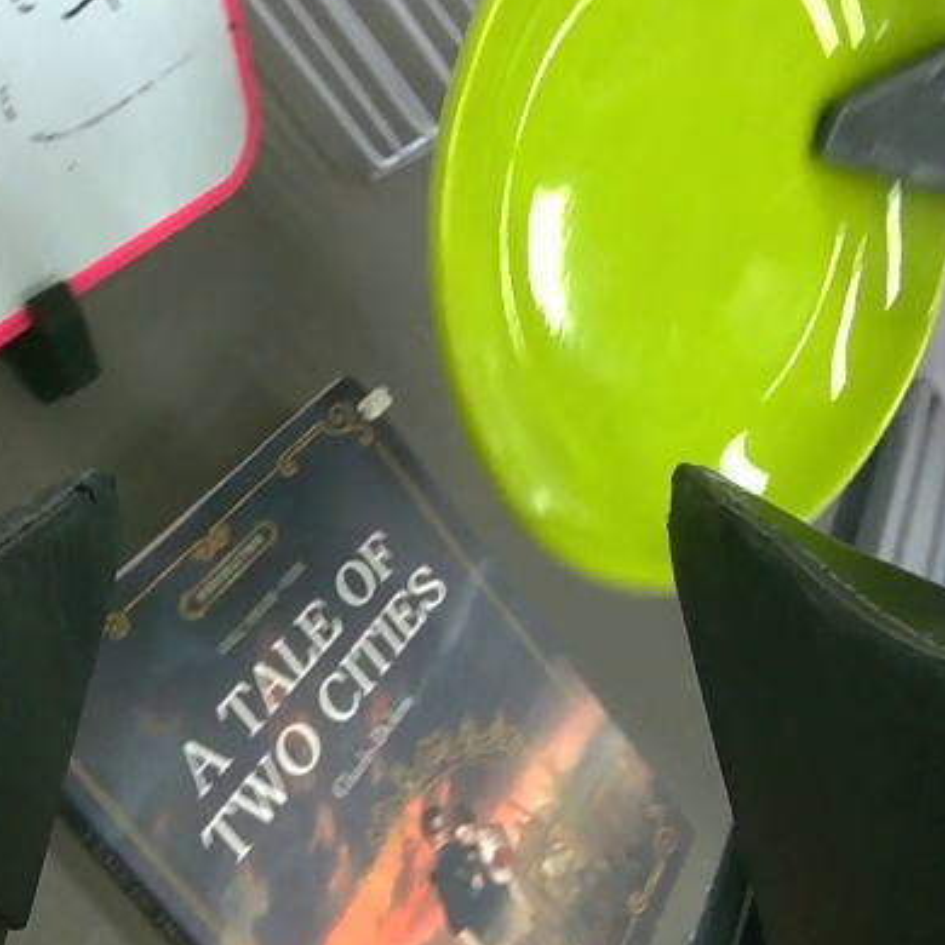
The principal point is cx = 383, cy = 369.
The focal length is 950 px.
How far and in which direction is the book from the gripper's fingertips? Give it as x, y, z in millimeters using camera axes x right, y down, z forward.
(-13, 90, 121)
